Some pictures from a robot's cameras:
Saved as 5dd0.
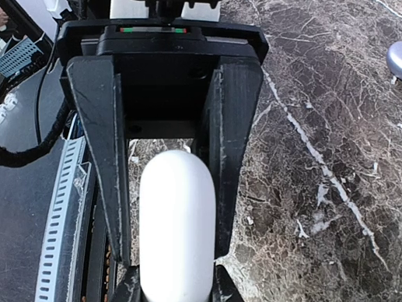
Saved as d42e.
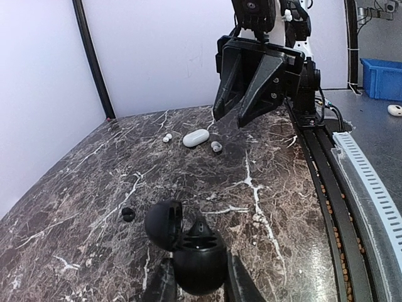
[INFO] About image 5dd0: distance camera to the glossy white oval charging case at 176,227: 73 mm
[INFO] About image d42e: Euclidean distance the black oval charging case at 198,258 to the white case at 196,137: 432 mm
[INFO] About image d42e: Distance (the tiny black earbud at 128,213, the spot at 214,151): 223 mm
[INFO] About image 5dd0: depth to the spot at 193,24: 114 mm
